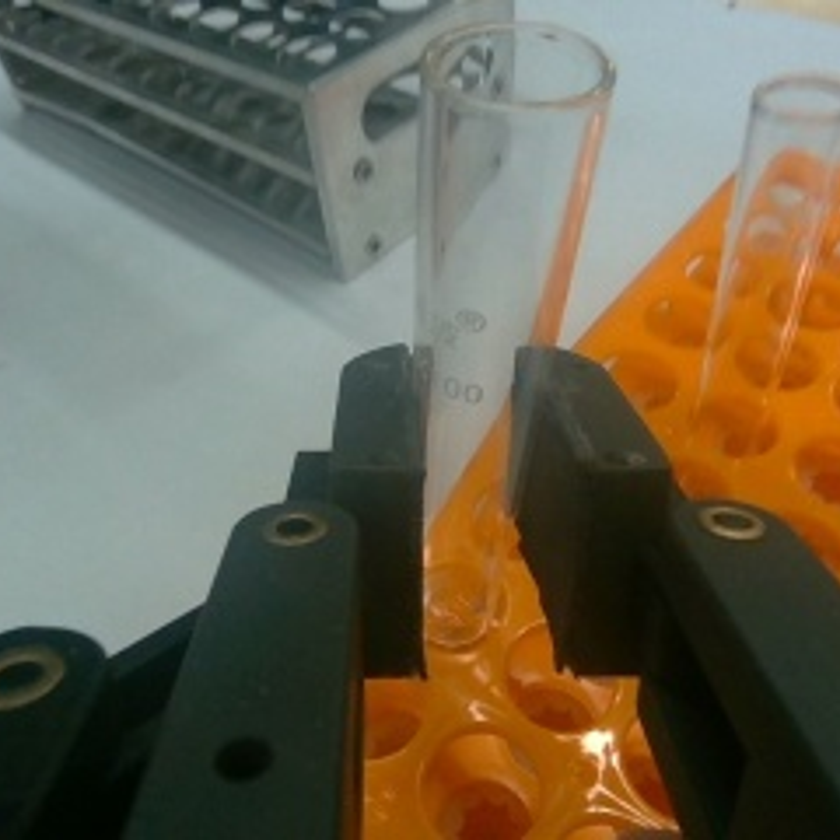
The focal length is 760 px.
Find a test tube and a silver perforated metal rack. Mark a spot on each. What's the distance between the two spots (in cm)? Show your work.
Test tube: at (803, 113), depth ≈ 11.0 cm
Silver perforated metal rack: at (257, 92), depth ≈ 25.1 cm
Offset in the image plane ≈ 12.6 cm
Depth offset = 25.1 − 11.0 = 14.1 cm
Total distance = √(offset in the image plane² + depth offset²) = √(12.6² + 14.1²) = 18.9 cm
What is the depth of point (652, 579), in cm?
7.7
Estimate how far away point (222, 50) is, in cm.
24.6
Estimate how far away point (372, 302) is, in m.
0.268
